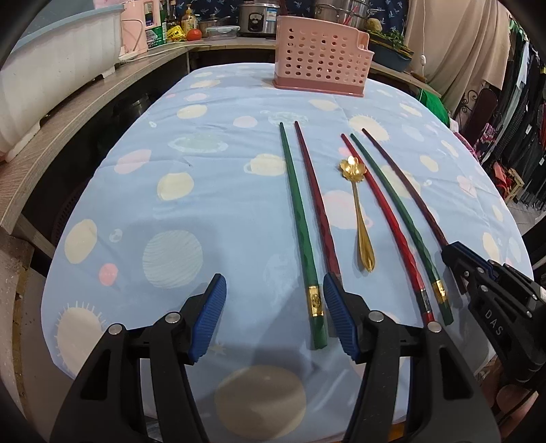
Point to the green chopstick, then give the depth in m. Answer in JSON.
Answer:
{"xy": [297, 211], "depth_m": 0.165}

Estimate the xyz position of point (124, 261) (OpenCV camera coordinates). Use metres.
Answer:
(-0.114, 0.031, 0.129)

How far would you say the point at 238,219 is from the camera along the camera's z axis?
0.158 metres

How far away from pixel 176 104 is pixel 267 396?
1.243ft

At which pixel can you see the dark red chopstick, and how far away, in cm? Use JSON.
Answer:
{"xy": [315, 204], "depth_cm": 17.1}

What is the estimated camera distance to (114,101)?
391mm

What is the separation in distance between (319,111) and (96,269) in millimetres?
330

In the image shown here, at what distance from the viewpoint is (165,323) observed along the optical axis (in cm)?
7.0

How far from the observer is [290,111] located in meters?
0.270

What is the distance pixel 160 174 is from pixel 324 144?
0.180 m

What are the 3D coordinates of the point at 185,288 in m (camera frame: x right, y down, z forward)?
(-0.058, 0.044, 0.124)

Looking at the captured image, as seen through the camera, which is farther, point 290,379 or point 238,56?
point 238,56

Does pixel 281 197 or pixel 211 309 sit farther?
pixel 281 197

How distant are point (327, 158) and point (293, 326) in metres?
0.167

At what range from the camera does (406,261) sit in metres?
0.142

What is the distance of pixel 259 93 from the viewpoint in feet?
1.006

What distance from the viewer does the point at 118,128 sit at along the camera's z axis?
1.466ft

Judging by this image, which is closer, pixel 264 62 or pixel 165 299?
pixel 165 299

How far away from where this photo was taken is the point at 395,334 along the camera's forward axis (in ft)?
0.202
